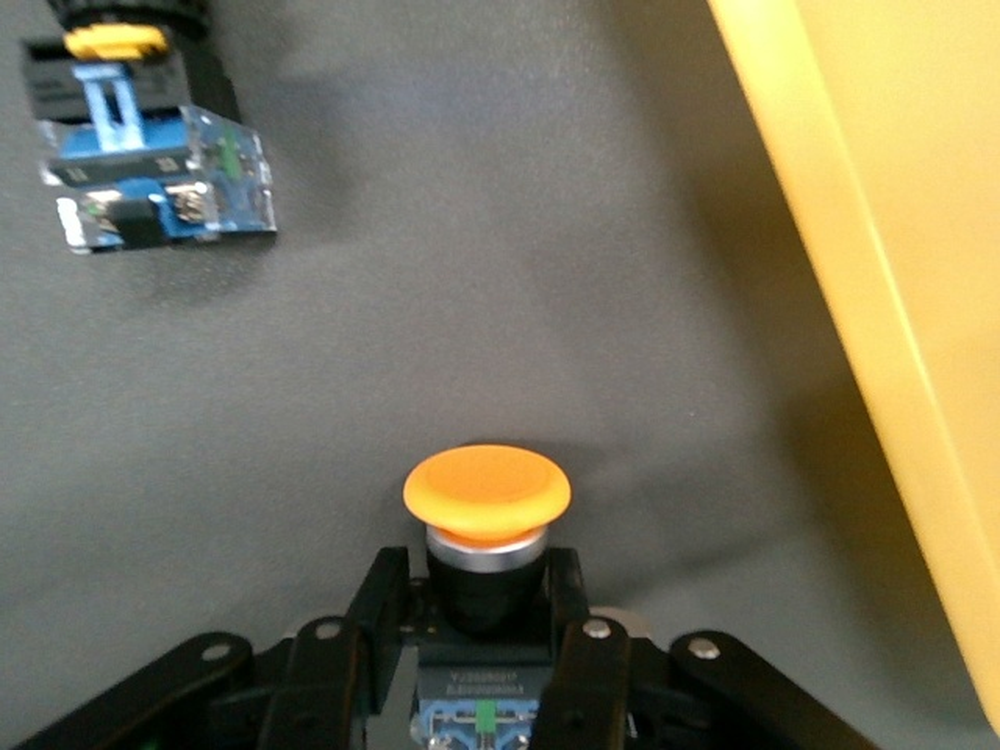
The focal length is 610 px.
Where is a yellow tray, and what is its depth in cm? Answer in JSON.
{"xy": [872, 97], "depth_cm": 14.3}
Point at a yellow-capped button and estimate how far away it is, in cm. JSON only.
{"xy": [102, 39], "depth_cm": 10.2}
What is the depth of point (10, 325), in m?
0.150
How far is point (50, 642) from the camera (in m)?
0.170
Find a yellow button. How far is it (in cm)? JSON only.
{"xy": [485, 492], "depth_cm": 14.1}
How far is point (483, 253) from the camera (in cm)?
15.1
